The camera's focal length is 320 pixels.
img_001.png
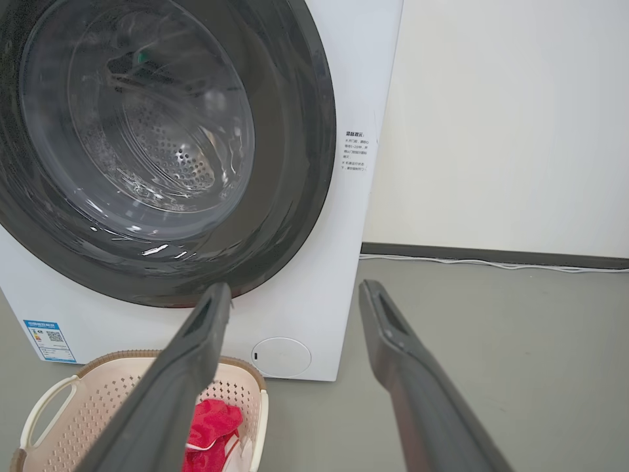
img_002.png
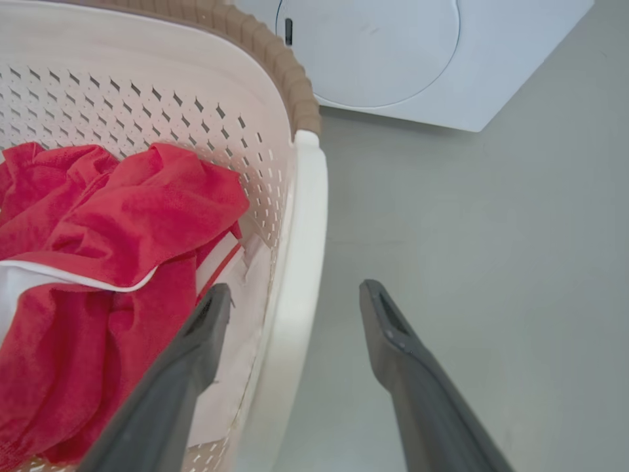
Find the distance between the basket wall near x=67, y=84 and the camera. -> approximately 0.169 m
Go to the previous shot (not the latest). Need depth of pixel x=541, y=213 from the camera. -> approximately 1.063 m
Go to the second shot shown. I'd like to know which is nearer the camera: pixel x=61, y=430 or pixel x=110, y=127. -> pixel x=61, y=430
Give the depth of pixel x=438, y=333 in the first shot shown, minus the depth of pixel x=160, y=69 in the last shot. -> 0.663 m
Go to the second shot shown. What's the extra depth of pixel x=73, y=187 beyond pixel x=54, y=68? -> approximately 0.042 m
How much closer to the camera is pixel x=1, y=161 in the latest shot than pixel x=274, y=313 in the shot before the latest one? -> 0.344 m
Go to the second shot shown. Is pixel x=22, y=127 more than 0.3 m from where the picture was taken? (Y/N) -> N
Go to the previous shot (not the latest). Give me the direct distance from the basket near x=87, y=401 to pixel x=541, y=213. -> approximately 1.276 m
